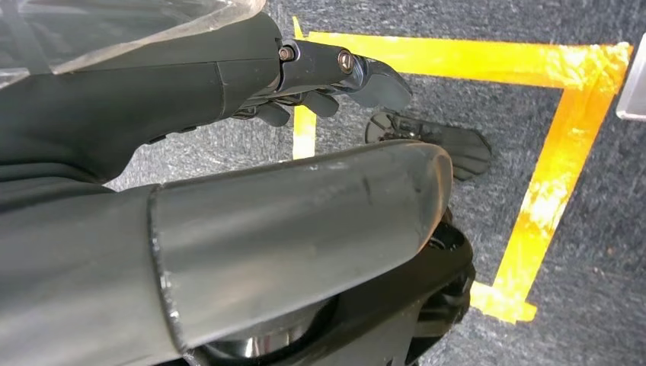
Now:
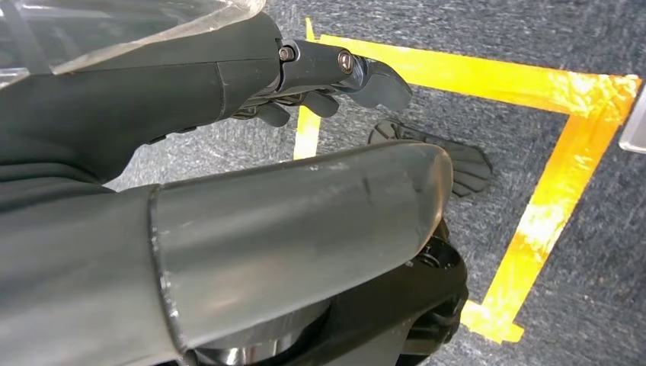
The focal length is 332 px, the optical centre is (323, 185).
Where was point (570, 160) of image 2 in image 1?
[568, 134]
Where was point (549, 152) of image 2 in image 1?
[547, 128]
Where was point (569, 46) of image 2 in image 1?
[557, 19]
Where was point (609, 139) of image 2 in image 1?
[605, 109]
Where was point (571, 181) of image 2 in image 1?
[571, 154]
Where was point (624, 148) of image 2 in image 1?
[621, 117]
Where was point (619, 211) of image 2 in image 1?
[622, 181]
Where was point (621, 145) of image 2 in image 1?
[618, 114]
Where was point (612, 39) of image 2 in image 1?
[600, 8]
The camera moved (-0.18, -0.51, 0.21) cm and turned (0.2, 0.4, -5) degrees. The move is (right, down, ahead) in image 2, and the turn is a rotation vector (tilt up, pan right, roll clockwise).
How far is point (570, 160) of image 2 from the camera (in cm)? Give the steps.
Same point in image 1: (568, 134)
Lens distortion: small
Corrected for the turn = (568, 134) rotated by (-0.2, -0.4, 5) degrees = (568, 157)
Disparity in y = 157 - 160 = -3 px, too small to triangulate
Depth by eye ≈ 52.8 cm
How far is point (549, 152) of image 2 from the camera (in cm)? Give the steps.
Same point in image 1: (547, 128)
Lens distortion: small
Corrected for the turn = (547, 128) rotated by (-0.2, -0.4, 5) degrees = (548, 149)
Disparity in y = 149 - 152 = -3 px, too small to triangulate
Depth by eye ≈ 53.9 cm
